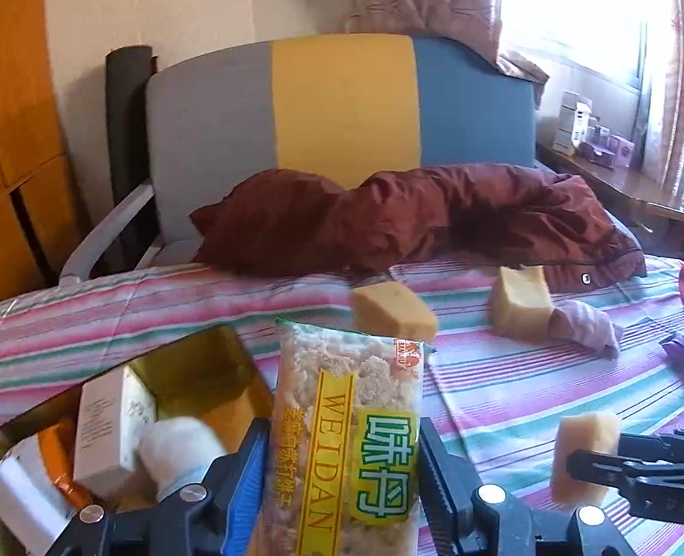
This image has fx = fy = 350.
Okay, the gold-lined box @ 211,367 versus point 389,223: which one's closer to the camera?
gold-lined box @ 211,367
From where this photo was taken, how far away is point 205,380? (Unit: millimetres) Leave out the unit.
297
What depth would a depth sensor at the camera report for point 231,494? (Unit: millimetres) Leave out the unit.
70
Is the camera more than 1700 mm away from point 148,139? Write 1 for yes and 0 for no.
0
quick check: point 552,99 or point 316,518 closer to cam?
point 316,518
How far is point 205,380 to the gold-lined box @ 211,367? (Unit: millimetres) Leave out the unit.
15
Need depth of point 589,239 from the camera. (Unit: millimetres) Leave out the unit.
423
